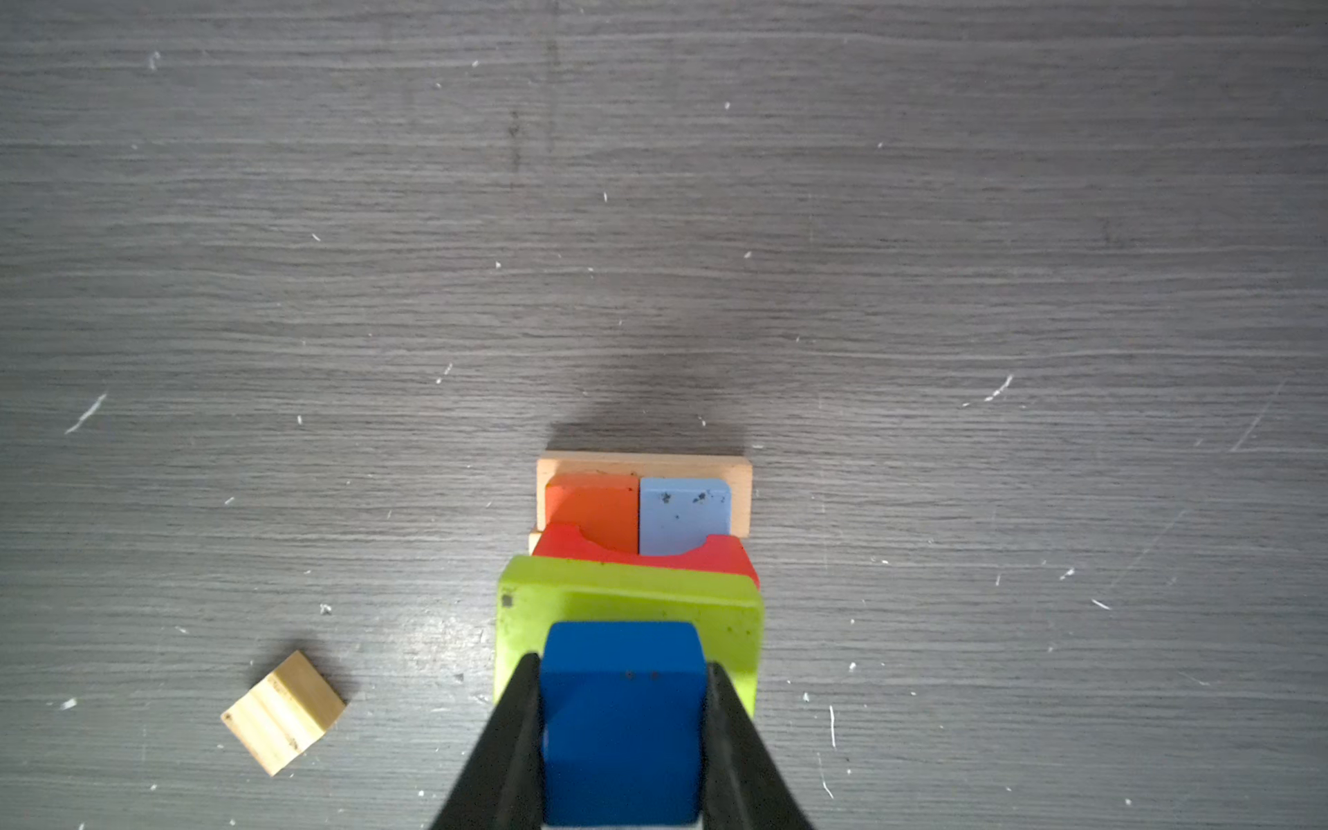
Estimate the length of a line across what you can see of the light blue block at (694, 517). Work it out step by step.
Physical size: about 2.9 cm
Edges: (639, 516), (730, 518)
Apparent size = sqrt((730 - 639)^2 + (518 - 516)^2) = 91 px
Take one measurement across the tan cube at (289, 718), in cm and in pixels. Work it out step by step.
Physical size: about 3.0 cm
Edges: (259, 682), (311, 744)
Apparent size = sqrt((311 - 259)^2 + (744 - 682)^2) = 81 px
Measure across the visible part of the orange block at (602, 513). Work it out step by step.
Physical size: about 3.0 cm
Edges: (545, 512), (638, 515)
Apparent size = sqrt((638 - 545)^2 + (515 - 512)^2) = 93 px
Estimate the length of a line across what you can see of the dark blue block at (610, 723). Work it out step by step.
Physical size: about 2.7 cm
Edges: (545, 723), (701, 723)
Apparent size = 701 - 545 = 156 px
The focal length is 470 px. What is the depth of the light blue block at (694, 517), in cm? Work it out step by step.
Distance from the camera = focal length * physical size / apparent size = 470 * 2.9 / 91 = 15.0 cm
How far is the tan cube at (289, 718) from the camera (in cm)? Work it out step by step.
Distance from the camera = focal length * physical size / apparent size = 470 * 3.0 / 81 = 17.4 cm
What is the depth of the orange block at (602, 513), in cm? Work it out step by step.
Distance from the camera = focal length * physical size / apparent size = 470 * 3.0 / 93 = 15.2 cm
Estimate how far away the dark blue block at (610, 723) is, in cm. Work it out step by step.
Distance from the camera = focal length * physical size / apparent size = 470 * 2.7 / 156 = 8.1 cm
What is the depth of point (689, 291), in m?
0.165
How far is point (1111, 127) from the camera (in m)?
0.152
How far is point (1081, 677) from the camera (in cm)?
17.8
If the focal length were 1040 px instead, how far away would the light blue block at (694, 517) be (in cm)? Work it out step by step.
Distance from the camera = focal length * physical size / apparent size = 1040 * 2.9 / 91 = 33.1 cm
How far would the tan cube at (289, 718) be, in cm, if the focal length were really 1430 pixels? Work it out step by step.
Distance from the camera = focal length * physical size / apparent size = 1430 * 3.0 / 81 = 53.0 cm
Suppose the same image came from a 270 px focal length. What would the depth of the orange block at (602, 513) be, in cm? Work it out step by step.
Distance from the camera = focal length * physical size / apparent size = 270 * 3.0 / 93 = 8.7 cm
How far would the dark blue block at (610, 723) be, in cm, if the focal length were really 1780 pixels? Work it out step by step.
Distance from the camera = focal length * physical size / apparent size = 1780 * 2.7 / 156 = 30.8 cm
